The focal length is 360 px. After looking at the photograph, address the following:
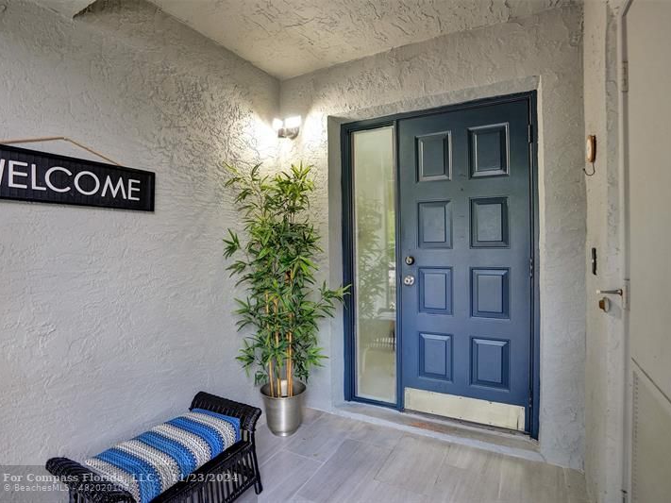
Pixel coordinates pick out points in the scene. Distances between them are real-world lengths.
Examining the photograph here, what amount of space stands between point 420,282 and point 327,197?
900 mm

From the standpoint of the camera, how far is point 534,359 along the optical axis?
7.31ft

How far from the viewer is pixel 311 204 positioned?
2702 millimetres

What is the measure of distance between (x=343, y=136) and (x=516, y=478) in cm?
243

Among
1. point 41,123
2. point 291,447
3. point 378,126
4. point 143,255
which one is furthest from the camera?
point 378,126

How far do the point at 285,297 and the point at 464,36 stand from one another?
1969mm

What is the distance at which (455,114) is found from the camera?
2.41 metres

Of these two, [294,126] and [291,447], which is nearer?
[291,447]

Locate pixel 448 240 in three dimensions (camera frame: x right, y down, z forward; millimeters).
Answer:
(758, -76, 2430)

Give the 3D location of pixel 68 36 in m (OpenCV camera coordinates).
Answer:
(-1.20, -0.96, 1.59)

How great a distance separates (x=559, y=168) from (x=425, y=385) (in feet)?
5.29

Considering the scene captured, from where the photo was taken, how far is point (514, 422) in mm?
2308

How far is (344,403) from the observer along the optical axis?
9.08 ft

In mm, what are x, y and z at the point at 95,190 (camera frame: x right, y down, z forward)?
(-1116, -286, 1655)

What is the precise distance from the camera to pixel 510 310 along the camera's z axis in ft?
7.52

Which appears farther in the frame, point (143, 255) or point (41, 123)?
point (143, 255)

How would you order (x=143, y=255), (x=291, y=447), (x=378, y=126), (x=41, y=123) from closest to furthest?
1. (x=41, y=123)
2. (x=143, y=255)
3. (x=291, y=447)
4. (x=378, y=126)

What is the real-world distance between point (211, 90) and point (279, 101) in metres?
0.69

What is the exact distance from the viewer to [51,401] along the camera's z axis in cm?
151

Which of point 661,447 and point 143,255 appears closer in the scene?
point 661,447

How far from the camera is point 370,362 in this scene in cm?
277

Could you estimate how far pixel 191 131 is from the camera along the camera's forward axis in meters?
2.15

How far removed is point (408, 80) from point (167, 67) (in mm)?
1470
